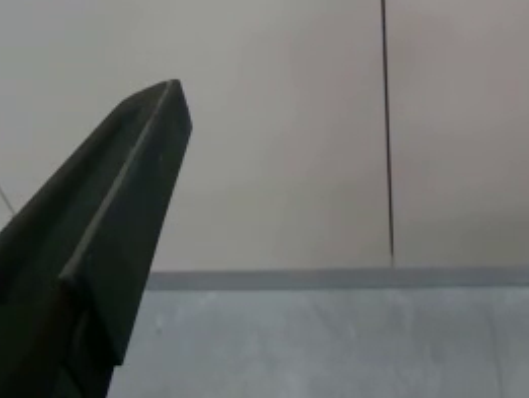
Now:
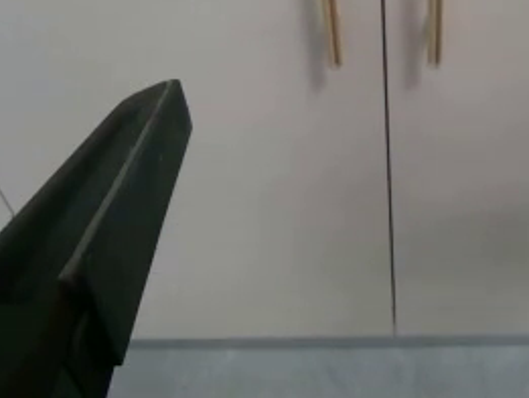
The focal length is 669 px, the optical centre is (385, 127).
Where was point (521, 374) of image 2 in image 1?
out of view
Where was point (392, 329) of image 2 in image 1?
[389, 261]
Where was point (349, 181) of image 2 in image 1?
[338, 54]
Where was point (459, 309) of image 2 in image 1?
[466, 228]
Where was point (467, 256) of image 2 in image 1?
[476, 158]
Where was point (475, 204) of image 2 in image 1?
[486, 86]
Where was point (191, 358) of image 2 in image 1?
[166, 299]
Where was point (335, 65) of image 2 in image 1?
out of view
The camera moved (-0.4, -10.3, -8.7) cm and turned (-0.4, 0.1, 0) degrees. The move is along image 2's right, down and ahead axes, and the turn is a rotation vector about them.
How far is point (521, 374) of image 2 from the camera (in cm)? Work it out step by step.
In image 1: out of view, so can't triangulate
Depth: about 83.6 cm
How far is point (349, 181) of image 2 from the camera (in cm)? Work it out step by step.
In image 1: (338, 54)
Lens distortion: small
With the camera's turn undone = (338, 54) rotated by (0.4, -0.1, 0) degrees = (337, 49)
Parallax in y = 49 - 181 = -132 px
Pixels from centre = 49 - 127 = -78 px
Depth = (focal length * move down - pixels from centre * move ahead) / parallax = (669 * (-10.3) - (-78) * (-8.7)) / (-132) = (-6890.7 - 678.6) / (-132) = -7569.3 / (-132) = 57.3 cm
